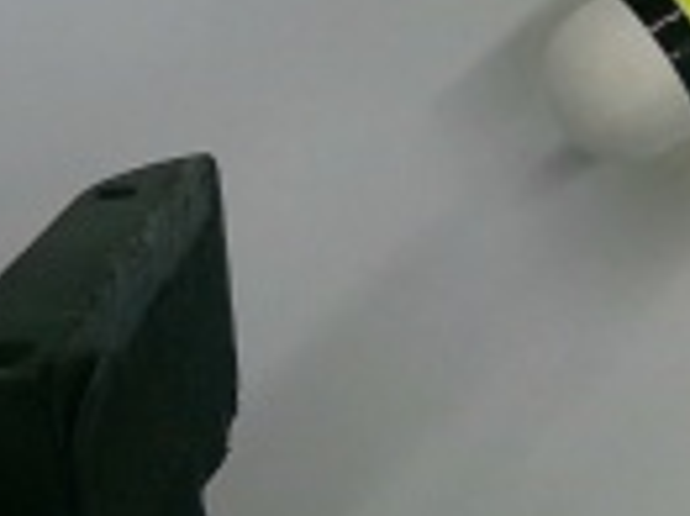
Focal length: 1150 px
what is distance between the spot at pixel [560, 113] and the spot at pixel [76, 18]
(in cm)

8.8 cm

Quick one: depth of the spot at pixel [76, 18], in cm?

21.0 cm

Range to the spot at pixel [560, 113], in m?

0.183 m

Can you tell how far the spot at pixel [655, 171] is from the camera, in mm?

203 mm

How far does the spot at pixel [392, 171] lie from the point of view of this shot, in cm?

20.4 cm

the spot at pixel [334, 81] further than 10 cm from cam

yes

